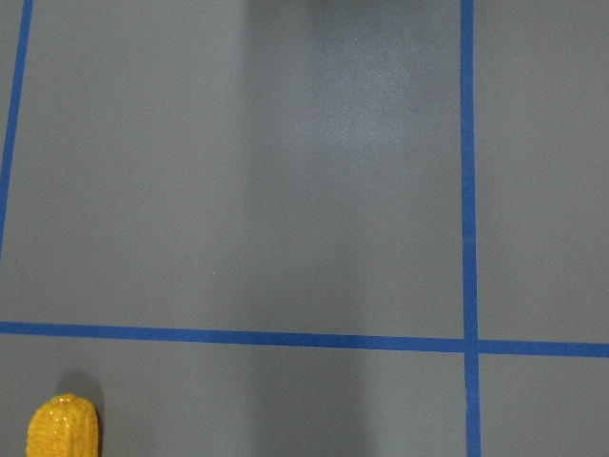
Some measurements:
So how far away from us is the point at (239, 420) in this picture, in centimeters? 34.2 centimeters.
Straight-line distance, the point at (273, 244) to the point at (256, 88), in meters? 0.134 meters.
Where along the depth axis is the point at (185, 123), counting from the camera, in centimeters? 37.7 centimeters.
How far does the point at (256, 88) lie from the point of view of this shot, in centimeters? 37.3 centimeters.
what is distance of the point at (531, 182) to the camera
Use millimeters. 335 millimeters.
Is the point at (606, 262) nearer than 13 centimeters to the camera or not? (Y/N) N.
